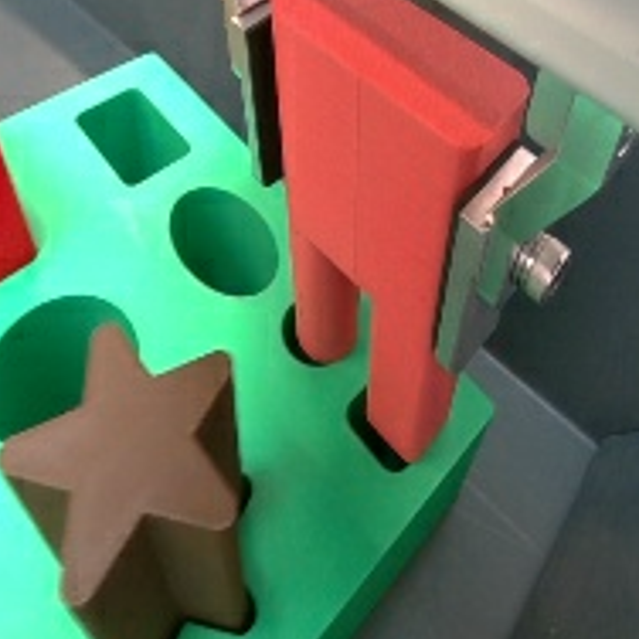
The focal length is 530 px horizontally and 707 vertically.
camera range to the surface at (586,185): 9.2 cm.
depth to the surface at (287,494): 17.1 cm.
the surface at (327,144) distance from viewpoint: 13.1 cm.
